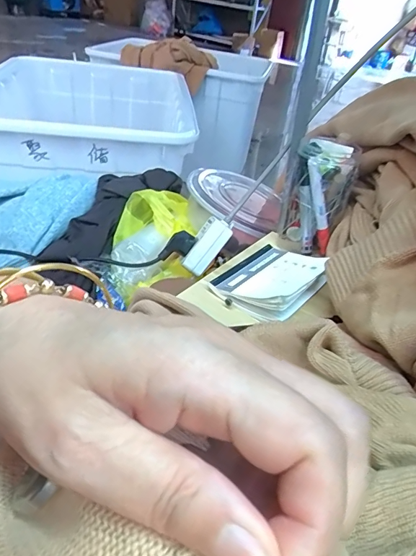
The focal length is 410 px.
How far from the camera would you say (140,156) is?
3.866 feet

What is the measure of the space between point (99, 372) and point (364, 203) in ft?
1.70

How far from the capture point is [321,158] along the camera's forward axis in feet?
1.72

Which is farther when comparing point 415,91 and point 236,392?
point 415,91

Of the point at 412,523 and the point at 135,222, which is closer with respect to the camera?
the point at 412,523

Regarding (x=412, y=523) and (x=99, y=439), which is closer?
(x=99, y=439)

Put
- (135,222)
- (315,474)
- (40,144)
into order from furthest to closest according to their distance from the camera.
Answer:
(40,144), (135,222), (315,474)

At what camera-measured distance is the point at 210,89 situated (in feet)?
6.77

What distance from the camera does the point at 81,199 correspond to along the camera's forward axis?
74.2cm

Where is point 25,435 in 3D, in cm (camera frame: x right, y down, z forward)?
(-4.9, 4.2, 11.1)

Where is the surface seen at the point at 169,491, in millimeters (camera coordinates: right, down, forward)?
(-10, 53, 103)

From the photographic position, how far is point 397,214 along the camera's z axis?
455mm

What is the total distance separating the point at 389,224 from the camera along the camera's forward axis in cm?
44.1

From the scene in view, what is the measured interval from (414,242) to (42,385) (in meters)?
0.37

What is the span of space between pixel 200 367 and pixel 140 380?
0.053ft

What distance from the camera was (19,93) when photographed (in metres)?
1.64

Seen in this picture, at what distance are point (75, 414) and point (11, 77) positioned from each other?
1876mm

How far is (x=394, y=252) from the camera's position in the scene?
0.40 metres

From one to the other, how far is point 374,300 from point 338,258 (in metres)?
0.09

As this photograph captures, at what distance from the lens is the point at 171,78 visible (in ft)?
5.62

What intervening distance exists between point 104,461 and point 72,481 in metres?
0.01

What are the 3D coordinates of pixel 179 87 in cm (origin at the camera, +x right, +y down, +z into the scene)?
(-11.7, -76.8, 167.5)

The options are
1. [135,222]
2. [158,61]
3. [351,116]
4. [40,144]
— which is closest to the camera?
[351,116]
